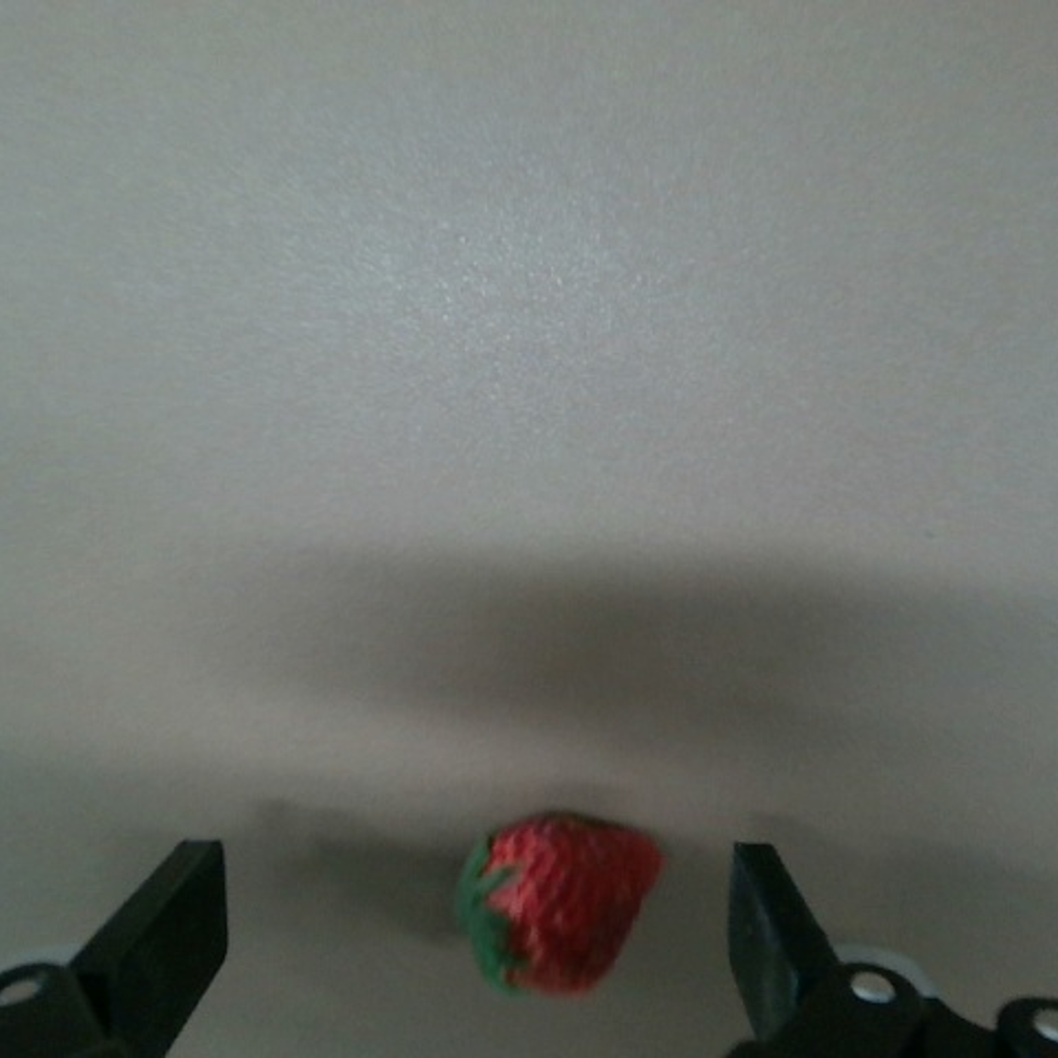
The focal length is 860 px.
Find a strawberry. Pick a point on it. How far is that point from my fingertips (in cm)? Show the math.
Where the fingertips would meet: pixel (480, 861), depth ≈ 16.4 cm
Strawberry: pixel (554, 887), depth ≈ 15.1 cm
Forward = object depth - fingertip depth = 15.1 - 16.4 = -1.3 cm
Right of the fingertips ≈ 1.4 cm
Down from the fingertips ≈ 0.0 cm
Straight-line distance = √(forward² + right² + down²) = √((-1.3)² + 1.4² + 0.0²) = 1.9 cm
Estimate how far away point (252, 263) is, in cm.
16.2
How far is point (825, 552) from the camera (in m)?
0.16
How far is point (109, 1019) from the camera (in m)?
0.11
